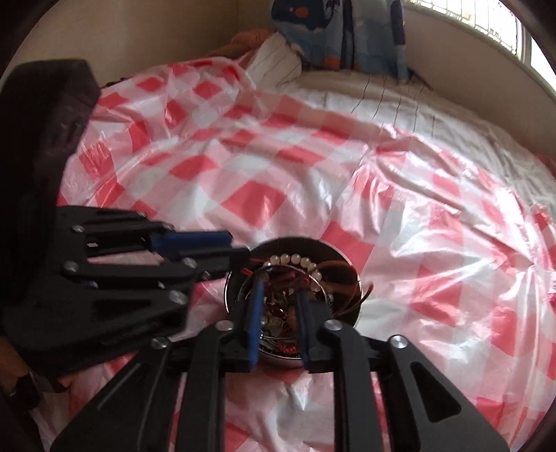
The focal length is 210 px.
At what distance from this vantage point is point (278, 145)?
0.971 feet

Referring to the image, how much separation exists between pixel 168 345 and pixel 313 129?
0.40 meters

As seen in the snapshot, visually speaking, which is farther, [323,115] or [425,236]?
[323,115]

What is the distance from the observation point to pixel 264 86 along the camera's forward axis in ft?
1.68

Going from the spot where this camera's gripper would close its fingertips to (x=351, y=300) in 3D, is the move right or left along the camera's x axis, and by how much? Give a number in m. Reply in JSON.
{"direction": "right", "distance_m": 0.051}

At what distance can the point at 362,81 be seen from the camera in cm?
51.9

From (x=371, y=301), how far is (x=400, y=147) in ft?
0.96

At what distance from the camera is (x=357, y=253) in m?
0.20

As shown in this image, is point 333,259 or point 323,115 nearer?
point 333,259

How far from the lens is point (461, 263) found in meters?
0.17

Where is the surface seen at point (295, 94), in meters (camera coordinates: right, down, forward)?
(0.048, -0.394, 0.516)

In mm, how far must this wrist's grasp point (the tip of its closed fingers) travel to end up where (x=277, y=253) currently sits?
48

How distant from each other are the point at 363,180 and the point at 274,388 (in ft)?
0.82

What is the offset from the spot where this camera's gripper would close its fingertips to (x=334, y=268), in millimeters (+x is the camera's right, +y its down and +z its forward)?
(42, -10, 30)

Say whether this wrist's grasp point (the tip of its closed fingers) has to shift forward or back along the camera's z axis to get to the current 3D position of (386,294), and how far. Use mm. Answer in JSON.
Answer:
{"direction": "forward", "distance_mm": 41}

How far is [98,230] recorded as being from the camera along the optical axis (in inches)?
3.56

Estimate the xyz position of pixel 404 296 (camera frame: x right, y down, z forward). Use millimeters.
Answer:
(115, 57, 165)

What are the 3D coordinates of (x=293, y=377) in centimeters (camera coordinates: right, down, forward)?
(1.1, 10.8, 13.4)

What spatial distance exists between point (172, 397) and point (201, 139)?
399mm

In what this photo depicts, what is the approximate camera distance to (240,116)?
1.351 feet

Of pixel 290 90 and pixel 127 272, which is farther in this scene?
pixel 290 90

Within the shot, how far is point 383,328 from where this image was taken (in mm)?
151

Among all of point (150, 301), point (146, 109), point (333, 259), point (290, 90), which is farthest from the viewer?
point (290, 90)

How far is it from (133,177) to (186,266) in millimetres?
277

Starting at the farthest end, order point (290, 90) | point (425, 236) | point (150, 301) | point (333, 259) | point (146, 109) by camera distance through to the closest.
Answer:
point (290, 90) → point (146, 109) → point (425, 236) → point (333, 259) → point (150, 301)

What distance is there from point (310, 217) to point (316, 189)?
0.132 feet

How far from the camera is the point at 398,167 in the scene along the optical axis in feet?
0.92
